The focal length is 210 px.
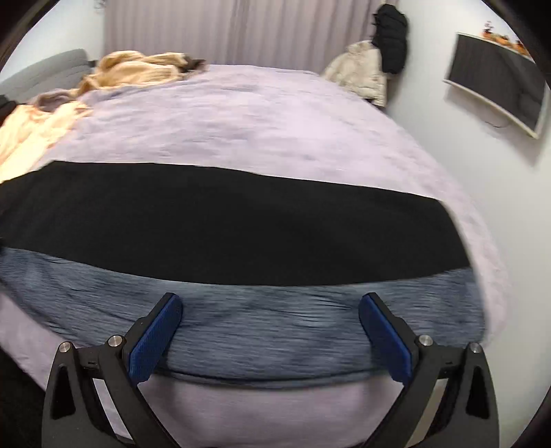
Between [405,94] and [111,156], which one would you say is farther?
[405,94]

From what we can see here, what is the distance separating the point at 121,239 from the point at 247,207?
3.78 inches

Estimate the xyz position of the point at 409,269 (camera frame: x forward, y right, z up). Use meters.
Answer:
(0.128, 0.102, -0.025)

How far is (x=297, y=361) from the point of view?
91 mm

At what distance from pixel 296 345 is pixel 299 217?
85 mm

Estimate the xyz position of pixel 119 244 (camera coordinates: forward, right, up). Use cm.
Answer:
(12.1, -10.4, -0.7)

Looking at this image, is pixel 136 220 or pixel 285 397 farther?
pixel 136 220

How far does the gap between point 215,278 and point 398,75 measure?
2.07 meters

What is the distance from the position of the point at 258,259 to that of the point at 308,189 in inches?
3.23

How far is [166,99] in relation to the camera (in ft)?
1.37

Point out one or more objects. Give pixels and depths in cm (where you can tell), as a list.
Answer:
- cream jacket [362,75]: 126.3 cm
- wall screen [499,82]

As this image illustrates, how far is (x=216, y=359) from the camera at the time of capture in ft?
0.29

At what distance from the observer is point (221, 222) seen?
14.1 centimetres

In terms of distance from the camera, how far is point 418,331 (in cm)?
9.9

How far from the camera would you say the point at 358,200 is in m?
0.17

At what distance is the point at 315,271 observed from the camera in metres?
0.12

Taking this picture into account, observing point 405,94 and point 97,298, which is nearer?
point 97,298

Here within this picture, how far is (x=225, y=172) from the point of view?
17.6cm
